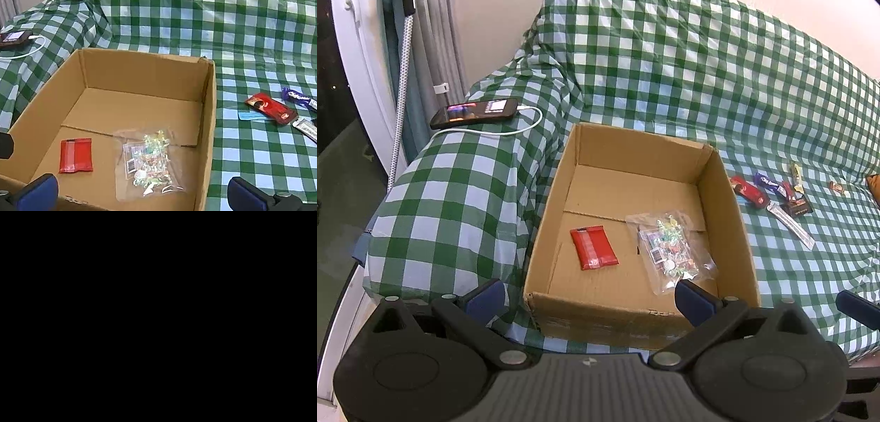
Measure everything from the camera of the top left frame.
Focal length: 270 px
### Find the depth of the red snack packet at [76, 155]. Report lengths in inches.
17.8

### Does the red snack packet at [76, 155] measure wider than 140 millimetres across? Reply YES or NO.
NO

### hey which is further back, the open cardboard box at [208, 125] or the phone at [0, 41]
phone

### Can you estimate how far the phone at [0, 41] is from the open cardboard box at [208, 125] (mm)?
468

